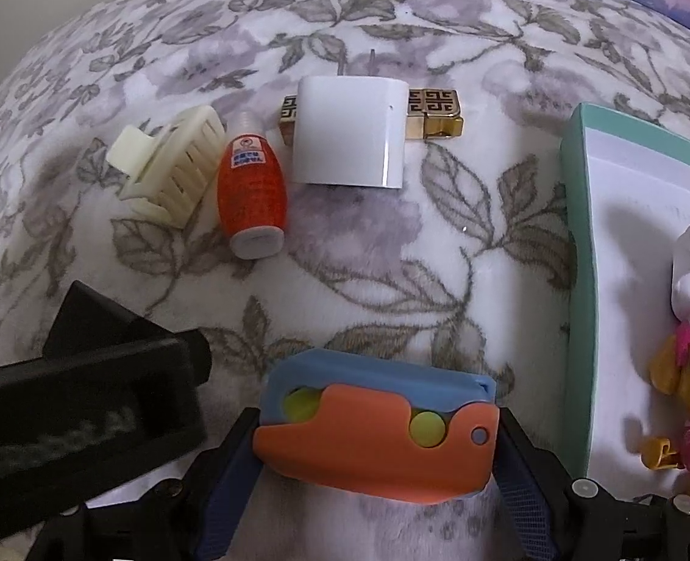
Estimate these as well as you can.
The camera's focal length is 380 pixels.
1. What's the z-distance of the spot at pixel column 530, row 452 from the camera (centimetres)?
8.0 centimetres.
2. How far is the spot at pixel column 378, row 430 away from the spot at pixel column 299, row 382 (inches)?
1.1 inches.
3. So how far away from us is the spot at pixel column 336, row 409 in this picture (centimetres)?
9.9 centimetres.
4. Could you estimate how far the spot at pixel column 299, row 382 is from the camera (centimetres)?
10.6 centimetres.
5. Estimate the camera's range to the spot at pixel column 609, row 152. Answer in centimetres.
13.8 centimetres.
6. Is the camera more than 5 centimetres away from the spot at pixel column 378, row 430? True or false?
True.
